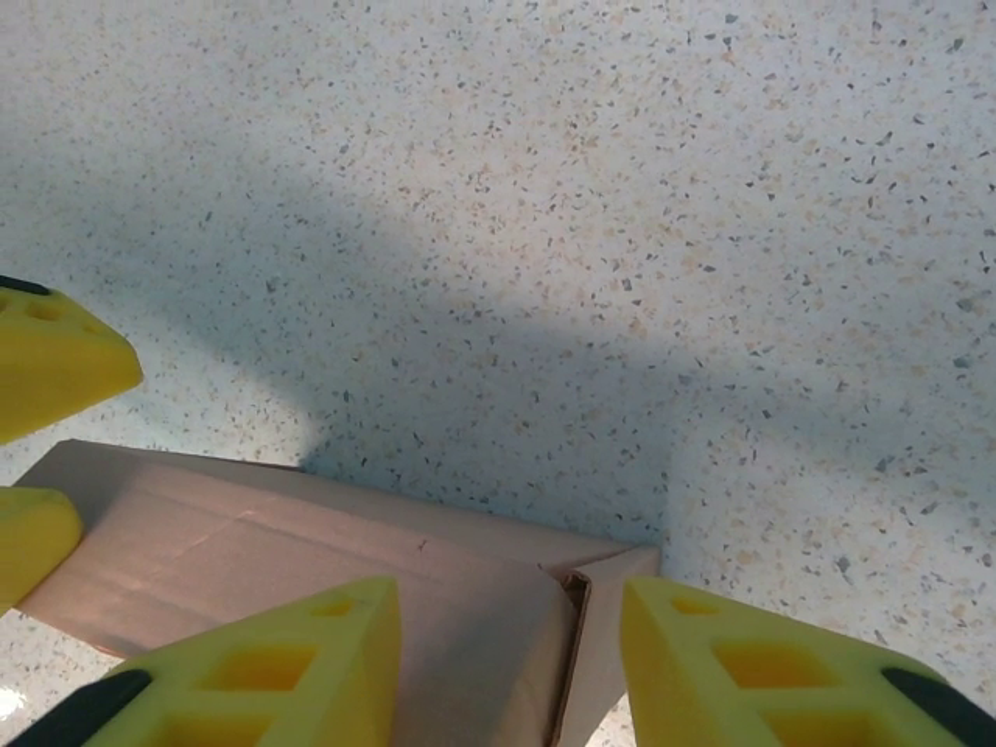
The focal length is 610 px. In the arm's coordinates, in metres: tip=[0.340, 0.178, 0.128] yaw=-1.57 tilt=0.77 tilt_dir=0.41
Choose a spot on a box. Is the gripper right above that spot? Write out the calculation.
Box: pixel (198, 543)
Going straight down, the gripper lands at: (537, 596)
Gap right in the picture ≈ -0.077 m
Gap up in the picture ≈ 0.009 m
Picture right, in the arm's axes = (cos(yaw), sin(yaw)) = (cos(-1.57), sin(-1.57)) = (0.001, -1.000)
Picture up, in the arm's axes = (-sin(yaw), cos(yaw)) = (1.000, 0.001)
Move = gap right × picture right + gap up × picture up = -0.077 × (0.001, -1.000) + 0.009 × (1.000, 0.001) = (0.009, 0.077) m
Target = tip + move = (0.340, 0.178) + (0.009, 0.077) = (0.349, 0.255) m
Length of the move = √(0.009² + 0.077²) = 0.078 m
Lined up (within 0.02 m)? 0.078 ≥ 0.02, so no
